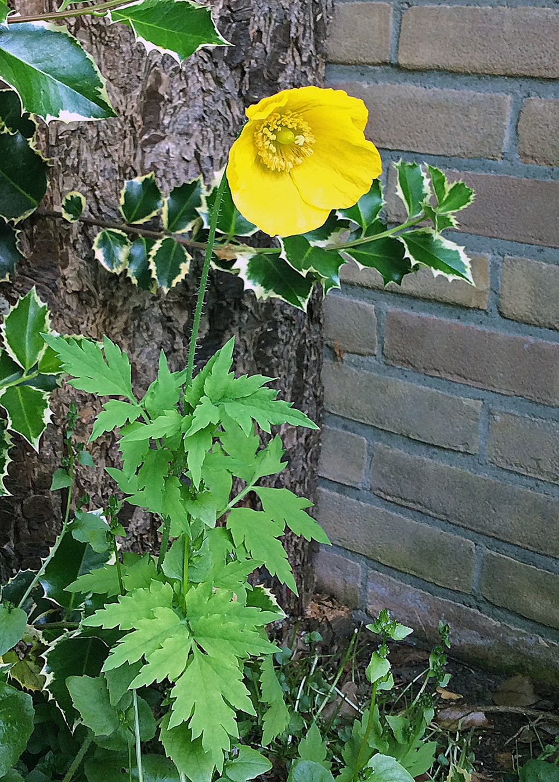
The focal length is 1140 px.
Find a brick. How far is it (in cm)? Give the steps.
Position in the image: (436, 115)
Edges: (330, 84), (505, 131)
Span in the image = sqrt((505 - 330)^2 + (131 - 84)^2) = 181 px
Actual span: about 12.2 cm
Distance = focal length * actual span / span in the image = 1140 * 12.2 / 181 = 76.8 cm
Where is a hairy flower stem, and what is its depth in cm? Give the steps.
Position in the image: (204, 278)
Edges: (186, 384), (225, 167)
Span in the image = sqrt((225 - 186)^2 + (384 - 167)^2) = 220 px
Actual span: about 10.1 cm
Distance = focal length * actual span / span in the image = 1140 * 10.1 / 220 = 52.3 cm
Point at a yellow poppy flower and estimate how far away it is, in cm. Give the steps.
Position in the image: (302, 159)
Edges: (244, 215), (363, 102)
Span in the image = sqrt((363 - 244)^2 + (215 - 102)^2) = 164 px
Actual span: about 7.8 cm
Distance = focal length * actual span / span in the image = 1140 * 7.8 / 164 = 54.2 cm
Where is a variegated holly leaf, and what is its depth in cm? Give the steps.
Position in the image: (273, 278)
Edges: (235, 260), (309, 296)
Span in the image = sqrt((309 - 235)^2 + (296 - 260)^2) = 82 px
Actual span: about 4.8 cm
Distance = focal length * actual span / span in the image = 1140 * 4.8 / 82 = 66.7 cm
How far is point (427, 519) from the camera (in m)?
0.855
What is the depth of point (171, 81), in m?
0.676
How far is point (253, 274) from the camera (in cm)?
65.7
